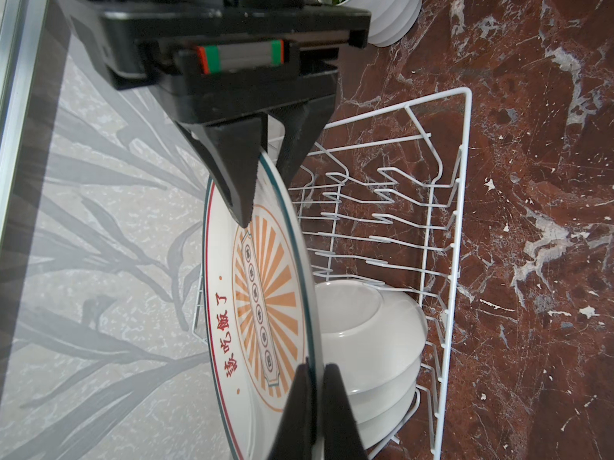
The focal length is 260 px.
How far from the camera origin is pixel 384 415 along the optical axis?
0.221 m

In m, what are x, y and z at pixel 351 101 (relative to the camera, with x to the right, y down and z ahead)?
(0.079, -0.210, 0.454)

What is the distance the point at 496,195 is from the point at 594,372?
173 mm

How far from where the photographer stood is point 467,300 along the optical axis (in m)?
0.295

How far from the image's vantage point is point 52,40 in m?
0.361

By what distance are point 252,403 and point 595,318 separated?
305 mm

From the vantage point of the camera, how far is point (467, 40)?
0.329 m

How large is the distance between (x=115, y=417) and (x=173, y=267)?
0.241 m

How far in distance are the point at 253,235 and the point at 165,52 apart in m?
0.104

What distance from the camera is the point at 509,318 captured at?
26.5 cm

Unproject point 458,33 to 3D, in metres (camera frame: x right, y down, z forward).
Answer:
(0.203, -0.246, 0.338)

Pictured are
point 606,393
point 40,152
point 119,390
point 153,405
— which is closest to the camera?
point 606,393

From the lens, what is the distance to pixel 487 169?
0.296m

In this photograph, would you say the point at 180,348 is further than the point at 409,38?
Yes

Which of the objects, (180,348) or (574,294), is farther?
(180,348)

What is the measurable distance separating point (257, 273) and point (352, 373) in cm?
12.2

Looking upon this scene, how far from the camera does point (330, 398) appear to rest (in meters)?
0.074

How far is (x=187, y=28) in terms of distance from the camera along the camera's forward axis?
0.071m

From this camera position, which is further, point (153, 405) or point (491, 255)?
point (153, 405)

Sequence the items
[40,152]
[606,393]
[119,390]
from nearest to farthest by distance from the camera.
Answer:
[606,393]
[40,152]
[119,390]

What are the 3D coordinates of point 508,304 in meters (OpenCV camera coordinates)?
(0.214, 0.074, 0.267)

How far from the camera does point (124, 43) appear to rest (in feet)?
0.216

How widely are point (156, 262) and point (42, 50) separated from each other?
305 millimetres
